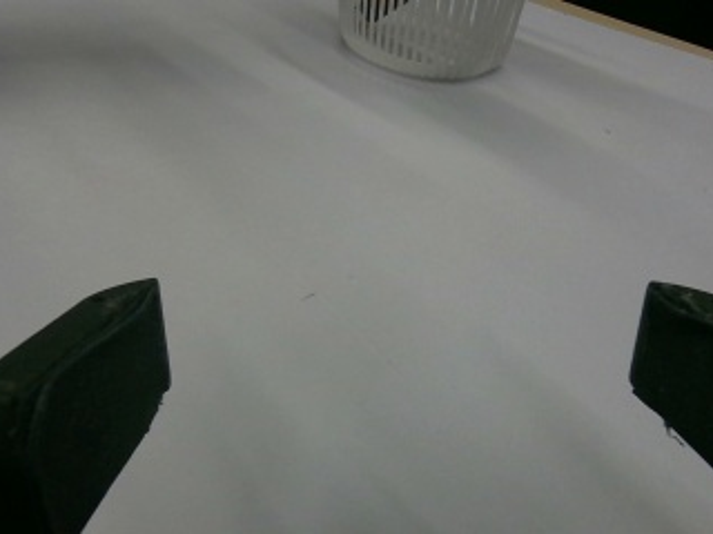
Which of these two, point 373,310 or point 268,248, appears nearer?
point 373,310

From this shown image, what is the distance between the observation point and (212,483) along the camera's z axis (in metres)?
0.14

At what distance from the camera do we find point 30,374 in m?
0.06

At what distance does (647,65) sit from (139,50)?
0.37 meters

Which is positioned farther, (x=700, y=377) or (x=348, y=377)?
(x=348, y=377)

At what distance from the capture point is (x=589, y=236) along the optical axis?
0.22 m

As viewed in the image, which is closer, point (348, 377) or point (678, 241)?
point (348, 377)

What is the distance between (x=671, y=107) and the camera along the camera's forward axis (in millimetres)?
311

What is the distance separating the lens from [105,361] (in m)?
0.07

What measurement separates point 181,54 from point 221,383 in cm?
27.2

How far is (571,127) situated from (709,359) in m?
0.25

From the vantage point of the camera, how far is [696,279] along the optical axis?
8.03 inches

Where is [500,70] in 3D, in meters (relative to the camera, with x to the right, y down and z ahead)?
(0.101, -0.139, 0.341)

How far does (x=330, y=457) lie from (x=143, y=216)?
0.14 metres

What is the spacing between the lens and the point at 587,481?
14.3 centimetres

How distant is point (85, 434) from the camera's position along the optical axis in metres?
0.07

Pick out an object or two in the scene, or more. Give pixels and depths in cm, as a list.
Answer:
- basket (433, 27): 29.6 cm

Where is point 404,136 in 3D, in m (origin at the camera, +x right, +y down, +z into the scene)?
(0.027, -0.074, 0.274)
